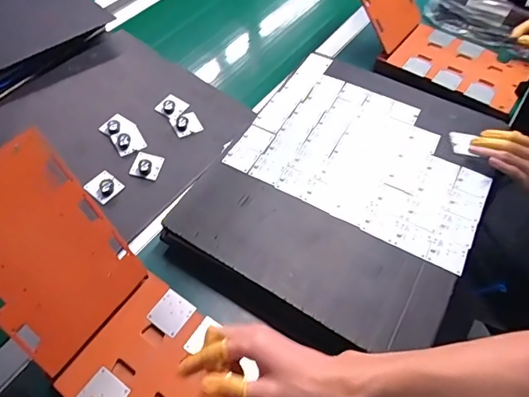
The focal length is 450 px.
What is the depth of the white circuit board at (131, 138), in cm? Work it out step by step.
Opposite edges: (114, 119), (132, 153)
True size ≈ 6.7 cm
Size in the image = √((132 - 114)² + (153 - 119)²) = 38 px
Distance = focal length × true size / size in the image = 450 × 6.7 / 38 = 79.3 cm
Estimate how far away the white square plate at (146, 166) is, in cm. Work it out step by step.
Opposite edges: (132, 163), (160, 170)
True size ≈ 4.8 cm
Size in the image = √((160 - 132)² + (170 - 163)²) = 29 px
Distance = focal length × true size / size in the image = 450 × 4.8 / 29 = 74.5 cm
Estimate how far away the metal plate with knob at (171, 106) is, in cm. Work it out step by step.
Opposite edges: (154, 108), (189, 105)
True size ≈ 6.6 cm
Size in the image = √((189 - 154)² + (108 - 105)²) = 35 px
Distance = focal length × true size / size in the image = 450 × 6.6 / 35 = 84.9 cm
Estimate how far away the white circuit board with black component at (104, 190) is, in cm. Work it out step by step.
Opposite edges: (92, 197), (115, 177)
True size ≈ 4.8 cm
Size in the image = √((115 - 92)² + (197 - 177)²) = 30 px
Distance = focal length × true size / size in the image = 450 × 4.8 / 30 = 72.0 cm
